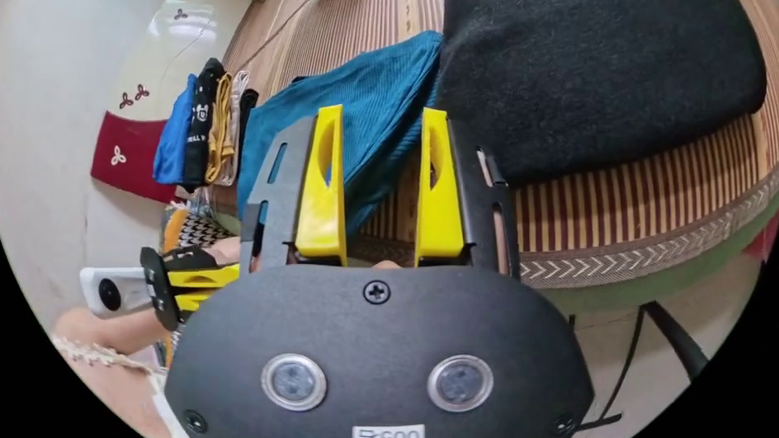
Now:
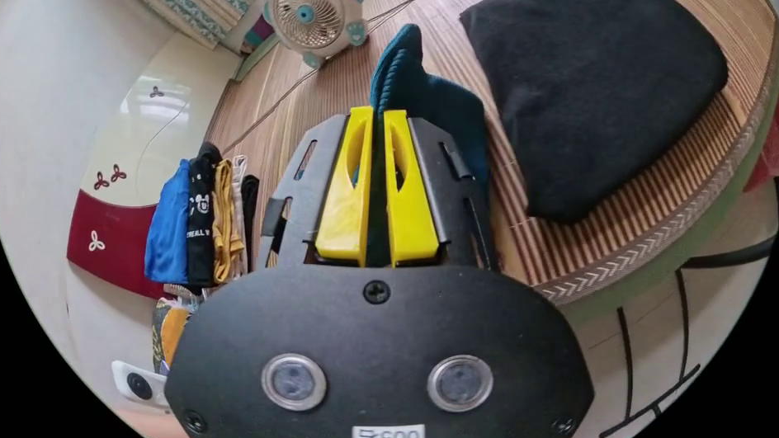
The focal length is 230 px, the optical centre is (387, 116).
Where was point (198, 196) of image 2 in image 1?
[198, 106]
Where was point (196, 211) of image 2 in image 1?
[196, 119]
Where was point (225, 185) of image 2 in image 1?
[224, 97]
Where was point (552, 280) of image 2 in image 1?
hidden
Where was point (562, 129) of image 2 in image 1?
[504, 78]
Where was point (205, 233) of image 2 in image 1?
[201, 138]
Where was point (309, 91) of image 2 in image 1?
[309, 13]
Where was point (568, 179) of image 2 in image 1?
[487, 141]
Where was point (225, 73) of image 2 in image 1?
out of view
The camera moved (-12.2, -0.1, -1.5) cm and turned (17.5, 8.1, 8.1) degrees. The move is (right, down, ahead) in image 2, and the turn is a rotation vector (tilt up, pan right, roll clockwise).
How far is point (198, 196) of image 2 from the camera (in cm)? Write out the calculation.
Match in image 1: (198, 106)
Lens distortion: too large to triangulate
Estimated depth ≈ 42.7 cm
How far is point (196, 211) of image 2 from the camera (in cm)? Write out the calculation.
Match in image 1: (196, 119)
Lens distortion: too large to triangulate
Estimated depth ≈ 40.7 cm
